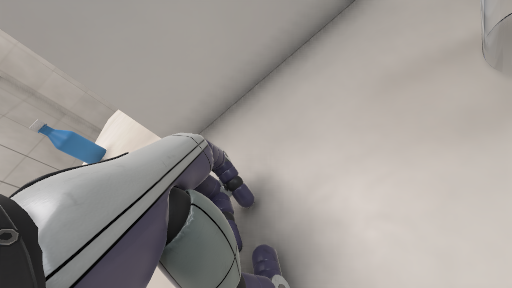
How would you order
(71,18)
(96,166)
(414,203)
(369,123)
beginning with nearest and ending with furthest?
(96,166) < (414,203) < (369,123) < (71,18)

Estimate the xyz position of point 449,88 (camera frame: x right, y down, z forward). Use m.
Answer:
(0.121, -0.035, 0.135)

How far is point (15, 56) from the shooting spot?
197.5 cm

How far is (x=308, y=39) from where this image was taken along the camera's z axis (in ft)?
0.907

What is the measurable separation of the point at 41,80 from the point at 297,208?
2.994 metres

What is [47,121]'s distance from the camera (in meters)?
2.118

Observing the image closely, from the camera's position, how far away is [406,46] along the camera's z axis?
175 millimetres

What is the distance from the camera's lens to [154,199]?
6.7 cm

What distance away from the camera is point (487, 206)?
9.5cm

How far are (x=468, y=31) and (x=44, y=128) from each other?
2.500 feet

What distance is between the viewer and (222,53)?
0.849 feet

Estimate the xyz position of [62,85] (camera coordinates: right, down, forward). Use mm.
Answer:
(-1971, -596, 2199)

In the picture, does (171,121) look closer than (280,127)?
No

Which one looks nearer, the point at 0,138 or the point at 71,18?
the point at 71,18

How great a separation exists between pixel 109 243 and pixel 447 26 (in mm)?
238

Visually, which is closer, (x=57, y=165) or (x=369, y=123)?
(x=369, y=123)

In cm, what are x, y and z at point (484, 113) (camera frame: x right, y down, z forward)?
(12.3, -1.6, 11.6)

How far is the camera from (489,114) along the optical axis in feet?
0.375

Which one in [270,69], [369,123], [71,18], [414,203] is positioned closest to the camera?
[414,203]

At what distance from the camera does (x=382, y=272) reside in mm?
103

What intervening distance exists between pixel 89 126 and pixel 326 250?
3.094 m

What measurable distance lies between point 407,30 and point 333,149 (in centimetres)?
12.6

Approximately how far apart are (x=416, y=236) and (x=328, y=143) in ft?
0.262
